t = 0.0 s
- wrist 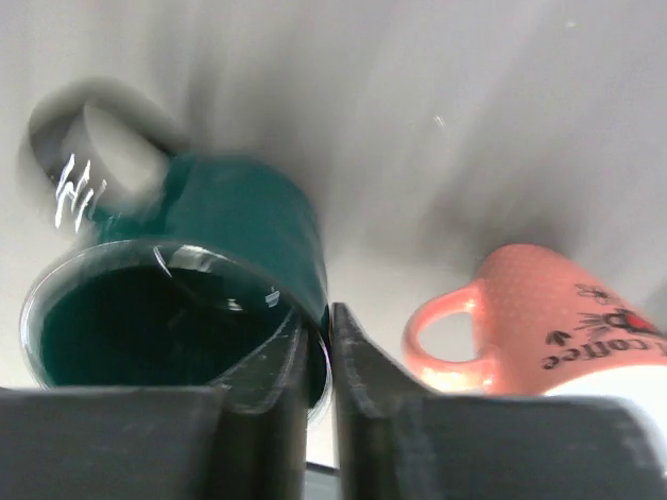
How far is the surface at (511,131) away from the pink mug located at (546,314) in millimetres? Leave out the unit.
76
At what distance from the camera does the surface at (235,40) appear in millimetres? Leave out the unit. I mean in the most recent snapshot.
153
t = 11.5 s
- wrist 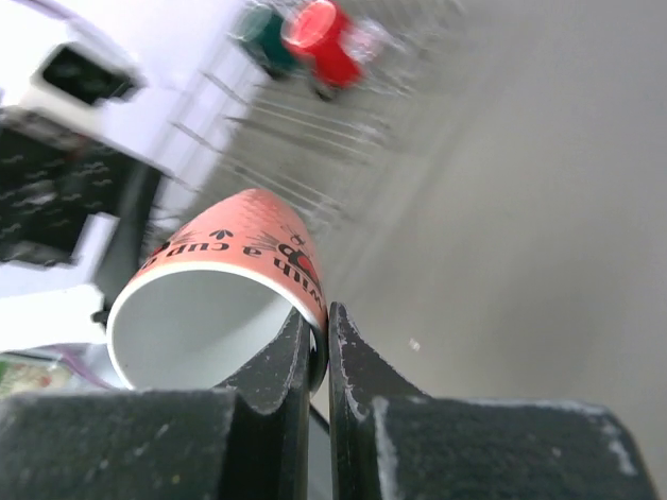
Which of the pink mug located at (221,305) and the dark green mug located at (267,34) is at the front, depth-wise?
pink mug
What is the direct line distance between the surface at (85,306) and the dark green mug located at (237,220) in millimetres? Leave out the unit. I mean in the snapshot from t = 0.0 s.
62
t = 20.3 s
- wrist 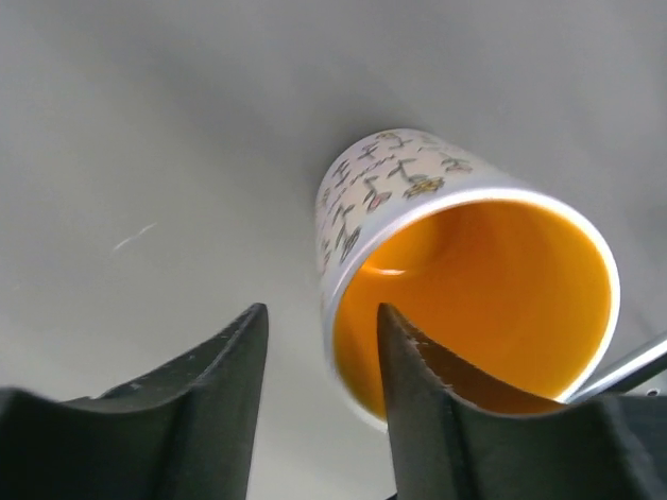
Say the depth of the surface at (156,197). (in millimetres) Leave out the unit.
219
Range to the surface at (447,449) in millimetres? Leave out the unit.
64
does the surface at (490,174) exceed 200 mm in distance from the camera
No.
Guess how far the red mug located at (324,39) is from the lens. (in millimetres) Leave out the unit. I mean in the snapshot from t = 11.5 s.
533
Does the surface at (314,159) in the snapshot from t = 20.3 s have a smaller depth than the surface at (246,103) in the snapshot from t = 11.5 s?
Yes.
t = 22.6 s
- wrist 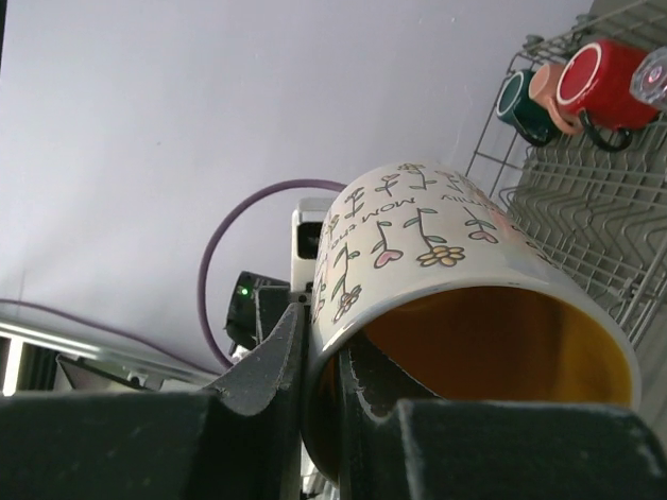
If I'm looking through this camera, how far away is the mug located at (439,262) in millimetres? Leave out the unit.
102
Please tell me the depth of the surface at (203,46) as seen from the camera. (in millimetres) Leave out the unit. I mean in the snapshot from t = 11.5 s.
748
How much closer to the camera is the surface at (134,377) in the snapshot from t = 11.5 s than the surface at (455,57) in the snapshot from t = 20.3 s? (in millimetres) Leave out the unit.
62
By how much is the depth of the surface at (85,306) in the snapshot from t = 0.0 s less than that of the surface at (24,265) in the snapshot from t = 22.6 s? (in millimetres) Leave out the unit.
658
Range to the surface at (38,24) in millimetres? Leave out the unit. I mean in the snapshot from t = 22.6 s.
684
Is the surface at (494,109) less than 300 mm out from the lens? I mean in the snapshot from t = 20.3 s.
Yes.
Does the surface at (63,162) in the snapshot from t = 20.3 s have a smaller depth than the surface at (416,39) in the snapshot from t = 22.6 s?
Yes.
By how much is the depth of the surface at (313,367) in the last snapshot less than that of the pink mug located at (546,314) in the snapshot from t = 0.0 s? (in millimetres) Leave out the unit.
39
